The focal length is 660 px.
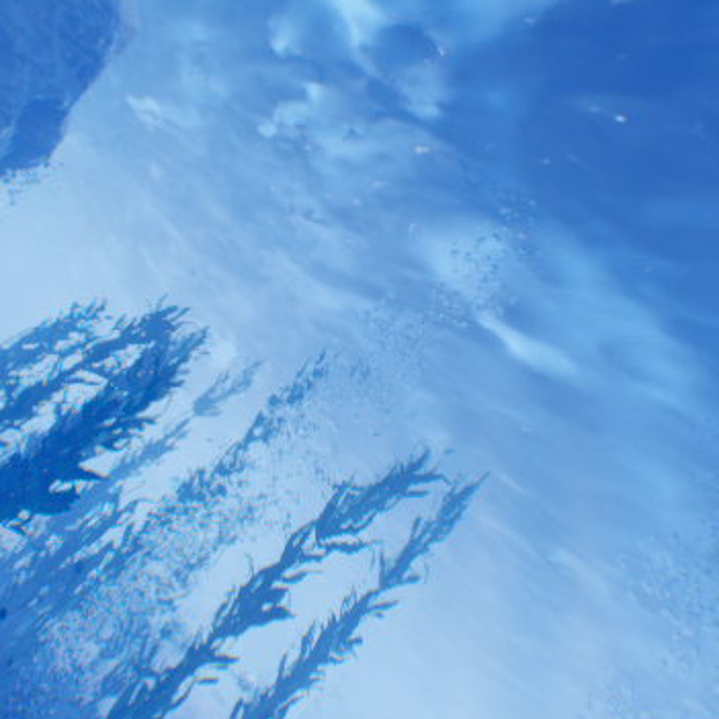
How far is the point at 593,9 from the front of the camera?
911cm

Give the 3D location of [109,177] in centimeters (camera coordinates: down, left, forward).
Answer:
(-851, 1159, 2889)

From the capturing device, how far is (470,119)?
12.1m

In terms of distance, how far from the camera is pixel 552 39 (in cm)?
986

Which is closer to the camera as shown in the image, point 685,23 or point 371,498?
point 685,23

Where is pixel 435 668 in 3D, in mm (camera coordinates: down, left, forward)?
(18167, -4399, 42639)

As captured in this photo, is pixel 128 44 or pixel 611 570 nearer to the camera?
pixel 128 44

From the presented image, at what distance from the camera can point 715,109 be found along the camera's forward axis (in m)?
8.97

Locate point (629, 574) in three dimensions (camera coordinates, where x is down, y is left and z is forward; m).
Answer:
(5.59, -7.19, 18.97)

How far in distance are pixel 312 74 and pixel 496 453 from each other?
1184 cm

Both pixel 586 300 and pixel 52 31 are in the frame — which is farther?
pixel 586 300

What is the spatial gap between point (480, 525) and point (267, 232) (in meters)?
12.5

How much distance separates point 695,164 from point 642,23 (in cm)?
225

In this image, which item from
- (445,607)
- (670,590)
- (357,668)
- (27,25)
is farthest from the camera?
(357,668)

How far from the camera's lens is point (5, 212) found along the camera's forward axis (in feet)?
178

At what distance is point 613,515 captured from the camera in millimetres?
17612

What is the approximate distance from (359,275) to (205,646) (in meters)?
11.5

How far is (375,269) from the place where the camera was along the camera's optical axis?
17.9 m

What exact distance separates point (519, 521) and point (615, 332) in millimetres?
10054

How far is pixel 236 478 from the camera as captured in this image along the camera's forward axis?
51669 mm

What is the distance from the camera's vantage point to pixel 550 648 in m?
26.7

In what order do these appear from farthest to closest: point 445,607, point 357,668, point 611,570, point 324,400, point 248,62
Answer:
point 357,668 > point 445,607 > point 324,400 > point 611,570 > point 248,62

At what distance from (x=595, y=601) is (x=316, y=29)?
18.3 metres
